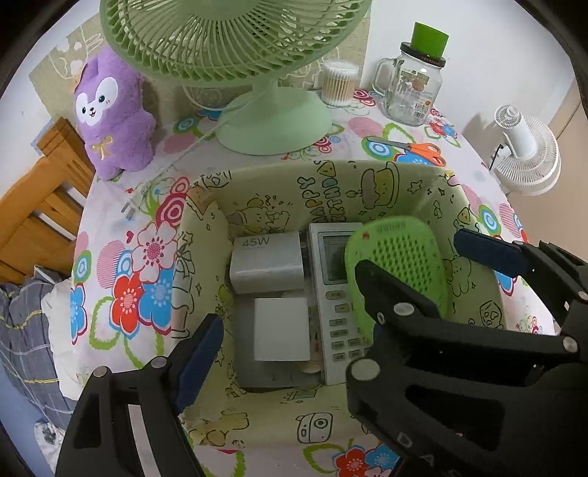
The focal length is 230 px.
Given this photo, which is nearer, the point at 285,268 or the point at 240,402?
the point at 240,402

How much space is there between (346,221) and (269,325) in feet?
0.344

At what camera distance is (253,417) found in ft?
0.306

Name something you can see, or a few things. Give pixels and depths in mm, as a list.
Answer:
- plain white block (282, 328): 150 mm
- white remote control (336, 294): 155 mm

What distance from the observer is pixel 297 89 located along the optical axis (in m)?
0.299

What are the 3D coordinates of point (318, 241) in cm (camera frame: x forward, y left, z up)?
(16.8, -1.6, 1.1)

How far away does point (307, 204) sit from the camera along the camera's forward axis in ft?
0.529

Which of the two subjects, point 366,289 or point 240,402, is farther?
point 240,402

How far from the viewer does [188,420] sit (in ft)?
0.251

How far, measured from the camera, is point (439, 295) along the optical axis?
0.453 feet

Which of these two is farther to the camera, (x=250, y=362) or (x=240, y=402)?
(x=250, y=362)

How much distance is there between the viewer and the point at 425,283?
138 mm

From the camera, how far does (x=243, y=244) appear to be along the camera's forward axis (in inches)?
7.21

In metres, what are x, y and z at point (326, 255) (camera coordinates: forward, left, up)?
(0.164, -0.022, 0.000)

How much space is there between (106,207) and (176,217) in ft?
0.500

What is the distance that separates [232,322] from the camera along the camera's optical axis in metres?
0.165

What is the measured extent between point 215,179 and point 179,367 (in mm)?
111

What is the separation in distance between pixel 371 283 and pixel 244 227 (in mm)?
122
